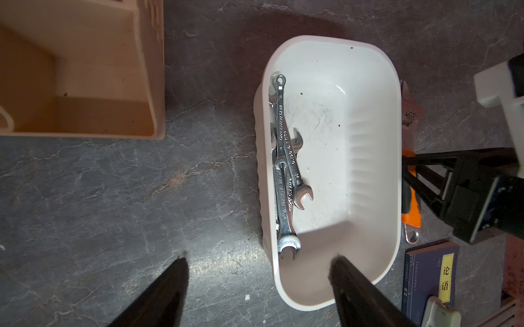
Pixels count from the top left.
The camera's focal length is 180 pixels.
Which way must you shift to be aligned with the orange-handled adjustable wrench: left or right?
right
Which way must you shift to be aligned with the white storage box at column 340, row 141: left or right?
right
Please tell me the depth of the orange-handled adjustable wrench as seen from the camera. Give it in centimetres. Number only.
25.5
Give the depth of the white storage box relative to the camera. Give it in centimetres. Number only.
26.0
